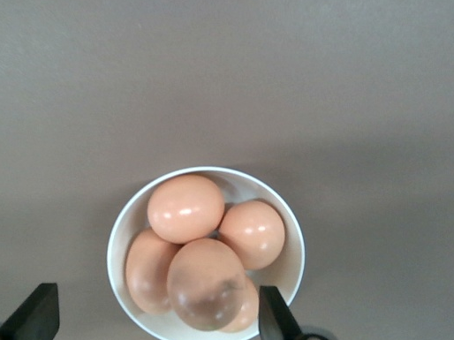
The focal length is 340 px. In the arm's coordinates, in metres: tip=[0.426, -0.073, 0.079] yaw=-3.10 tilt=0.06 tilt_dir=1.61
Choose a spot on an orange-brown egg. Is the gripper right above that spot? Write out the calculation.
Orange-brown egg: at (206, 272)
Spot straight below the gripper: (165, 256)
Offset right in the picture ≈ 0.022 m
Offset up in the picture ≈ 0.003 m
Picture right, in the arm's axes = (cos(yaw), sin(yaw)) = (cos(-3.10), sin(-3.10)) = (-0.999, -0.042)
Picture up, in the arm's axes = (-sin(yaw), cos(yaw)) = (0.042, -0.999)
Move = offset right × picture right + offset up × picture up = 0.022 × (-0.999, -0.042) + 0.003 × (0.042, -0.999) = (-0.022, -0.004) m
Target = tip + move = (0.426, -0.073) + (-0.022, -0.004) = (0.404, -0.077) m
Length of the move = √((-0.022)² + (-0.004)²) = 0.022 m
Lined up (within 0.02 m)? 0.022 ≥ 0.02, so no
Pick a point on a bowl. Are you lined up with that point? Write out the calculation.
Bowl: at (239, 186)
Spot straight below the gripper: (165, 256)
Offset right in the picture ≈ 0.049 m
Offset up in the picture ≈ 0.034 m
Picture right, in the arm's axes = (cos(yaw), sin(yaw)) = (cos(-3.10), sin(-3.10)) = (-0.999, -0.042)
Picture up, in the arm's axes = (-sin(yaw), cos(yaw)) = (0.042, -0.999)
Move = offset right × picture right + offset up × picture up = 0.049 × (-0.999, -0.042) + 0.034 × (0.042, -0.999) = (-0.048, -0.036) m
Target = tip + move = (0.426, -0.073) + (-0.048, -0.036) = (0.378, -0.109) m
Length of the move = √((-0.048)² + (-0.036)²) = 0.060 m
Lined up (within 0.02 m)? 0.060 ≥ 0.02, so no
